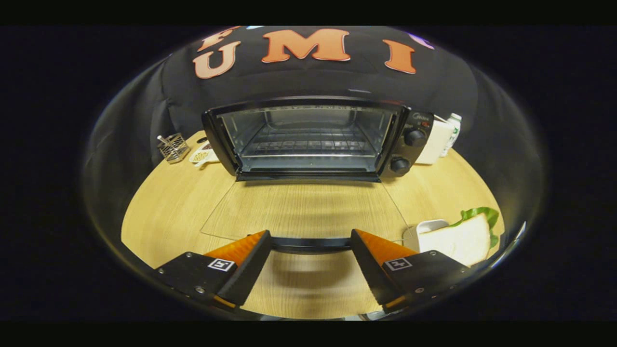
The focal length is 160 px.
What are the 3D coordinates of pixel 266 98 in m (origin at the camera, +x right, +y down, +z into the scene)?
(-0.064, -0.129, 0.185)

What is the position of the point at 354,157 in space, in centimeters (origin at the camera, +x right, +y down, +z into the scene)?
(8.4, -5.2, 31.1)

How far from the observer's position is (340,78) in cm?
50.7

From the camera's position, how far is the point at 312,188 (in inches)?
12.34

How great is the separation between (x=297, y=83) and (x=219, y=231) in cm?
64.8

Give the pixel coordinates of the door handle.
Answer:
(311, 245)

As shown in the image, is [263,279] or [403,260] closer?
[403,260]

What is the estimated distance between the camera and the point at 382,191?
302mm

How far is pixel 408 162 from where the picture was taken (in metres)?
0.253

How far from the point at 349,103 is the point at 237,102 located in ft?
0.528

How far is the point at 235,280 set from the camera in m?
0.061

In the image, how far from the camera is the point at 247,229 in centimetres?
24.3

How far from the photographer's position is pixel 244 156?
298mm

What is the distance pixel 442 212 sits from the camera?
24.7 cm

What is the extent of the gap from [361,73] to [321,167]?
534mm

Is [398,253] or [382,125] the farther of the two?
[382,125]

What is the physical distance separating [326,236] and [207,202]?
26.2cm

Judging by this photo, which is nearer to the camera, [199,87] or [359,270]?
[359,270]
